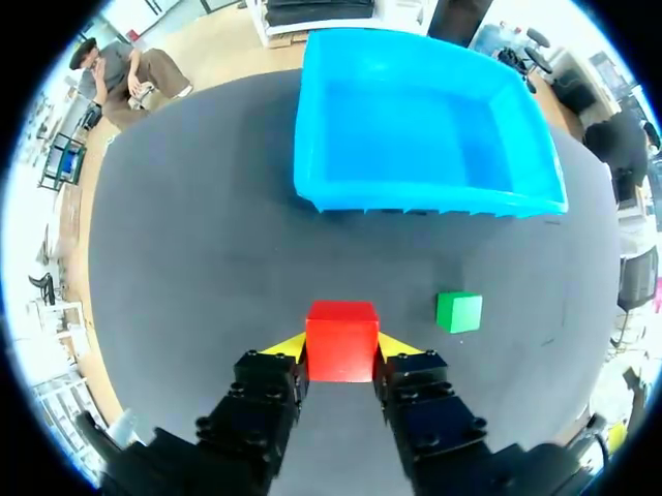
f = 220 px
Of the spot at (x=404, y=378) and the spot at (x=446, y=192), the spot at (x=404, y=378) is higher.
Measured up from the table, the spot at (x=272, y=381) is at 107 millimetres.
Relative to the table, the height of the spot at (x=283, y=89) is 0 millimetres.
